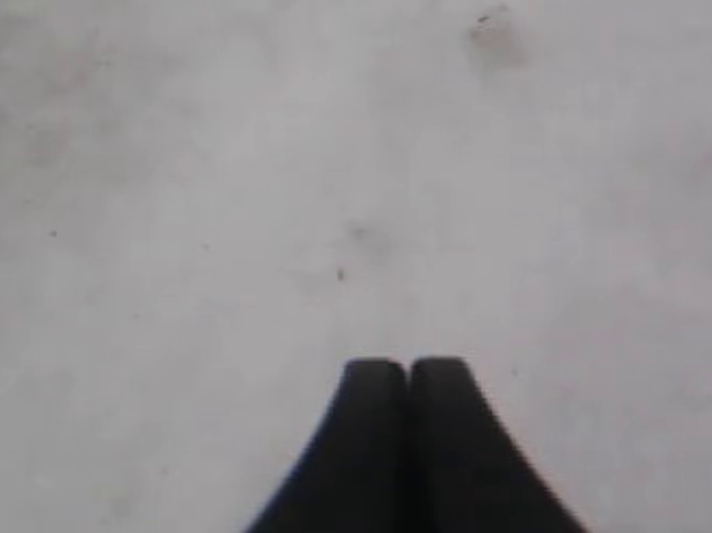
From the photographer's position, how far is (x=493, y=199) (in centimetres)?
23.3

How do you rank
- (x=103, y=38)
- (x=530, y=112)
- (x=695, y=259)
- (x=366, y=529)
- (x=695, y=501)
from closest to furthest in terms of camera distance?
(x=366, y=529)
(x=695, y=501)
(x=695, y=259)
(x=530, y=112)
(x=103, y=38)

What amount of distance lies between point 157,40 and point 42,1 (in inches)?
1.42

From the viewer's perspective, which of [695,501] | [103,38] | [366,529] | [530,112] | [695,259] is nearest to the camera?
[366,529]

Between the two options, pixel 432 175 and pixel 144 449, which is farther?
pixel 432 175

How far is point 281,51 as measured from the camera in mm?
261

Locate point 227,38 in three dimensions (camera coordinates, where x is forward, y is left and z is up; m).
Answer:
(0.265, 0.032, 0.057)

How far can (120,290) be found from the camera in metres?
0.230

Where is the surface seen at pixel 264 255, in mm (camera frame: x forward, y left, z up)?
(231, 20, 2)

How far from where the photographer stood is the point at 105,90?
26.0 centimetres

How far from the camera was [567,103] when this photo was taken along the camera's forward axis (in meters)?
0.245

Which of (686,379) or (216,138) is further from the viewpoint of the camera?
(216,138)

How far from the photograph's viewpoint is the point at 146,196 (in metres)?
0.242

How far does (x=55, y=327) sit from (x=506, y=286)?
9.4 cm

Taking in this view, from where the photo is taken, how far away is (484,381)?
211 mm

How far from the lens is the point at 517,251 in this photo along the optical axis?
0.226 metres

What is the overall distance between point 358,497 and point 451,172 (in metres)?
0.155

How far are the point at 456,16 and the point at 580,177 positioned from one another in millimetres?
57

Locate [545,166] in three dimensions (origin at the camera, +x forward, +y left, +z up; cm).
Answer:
(23.6, -4.2, 2.2)

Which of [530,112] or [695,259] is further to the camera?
[530,112]

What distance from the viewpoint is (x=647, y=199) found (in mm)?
229

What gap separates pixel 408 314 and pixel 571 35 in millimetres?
86
